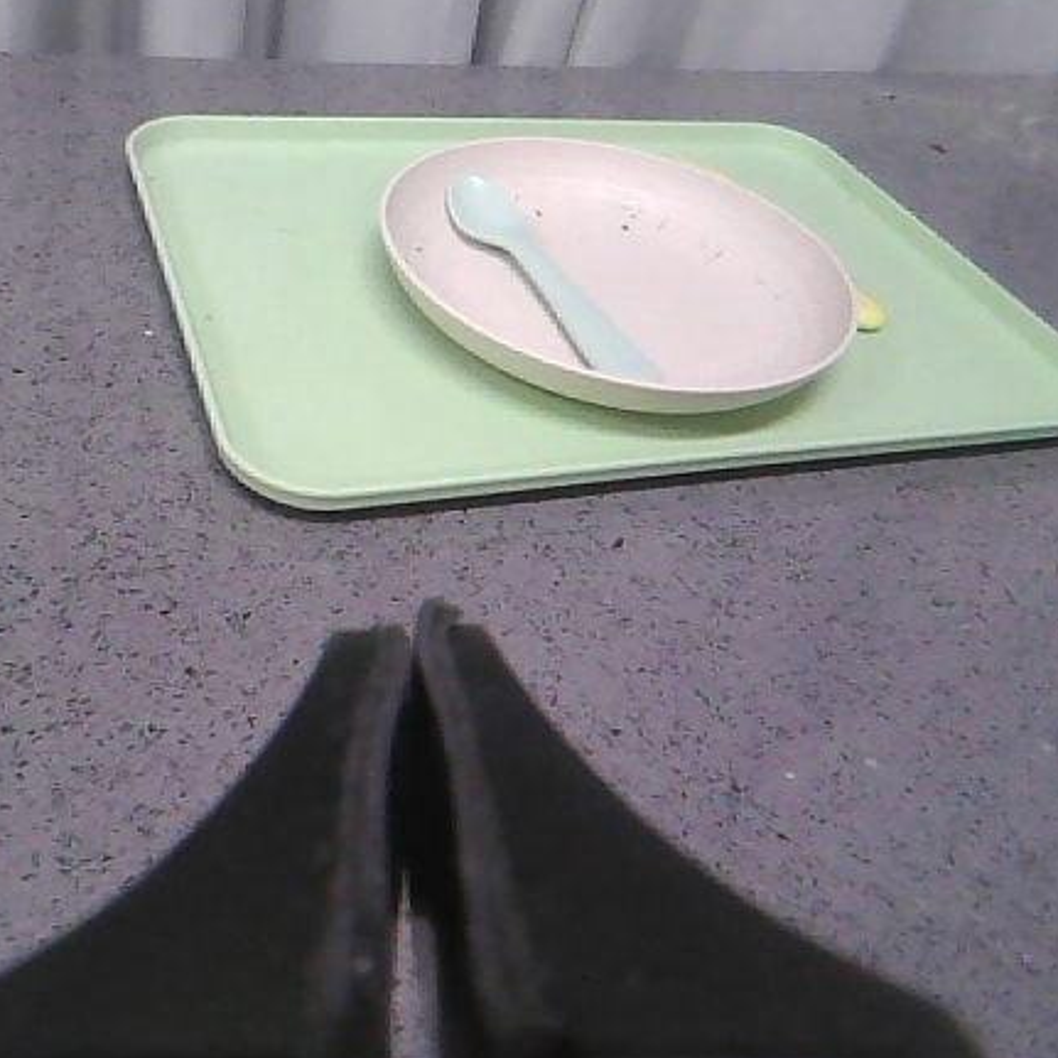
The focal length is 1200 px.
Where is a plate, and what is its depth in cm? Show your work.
Location: (730, 295)
Opposite edges: (382, 221), (853, 333)
Span in pixels = sqrt((853 - 382)**2 + (333 - 221)**2) = 484 px
Real span ~ 19.1 cm
Depth = focal length * real span / span in pixels = 1200 * 19.1 / 484 = 47.4 cm
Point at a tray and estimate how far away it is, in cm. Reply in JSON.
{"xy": [342, 406], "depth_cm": 42.9}
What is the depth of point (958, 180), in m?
0.679
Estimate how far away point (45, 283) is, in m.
0.464
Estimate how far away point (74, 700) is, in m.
0.316
